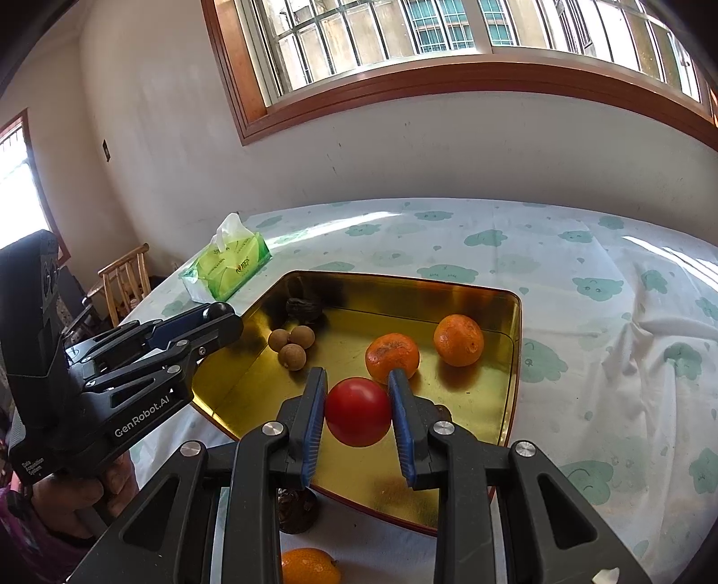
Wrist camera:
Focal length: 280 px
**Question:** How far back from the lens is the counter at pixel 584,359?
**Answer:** About 0.176 metres.

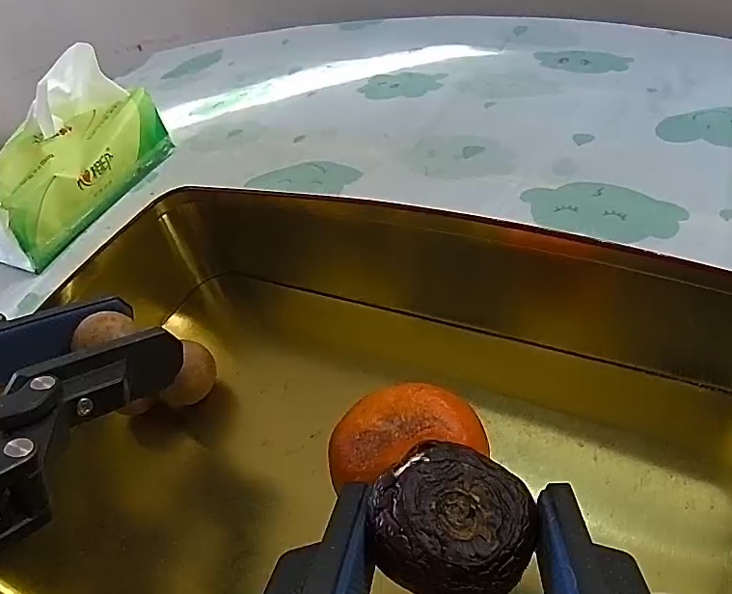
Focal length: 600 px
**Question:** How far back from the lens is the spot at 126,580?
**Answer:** About 0.165 metres.

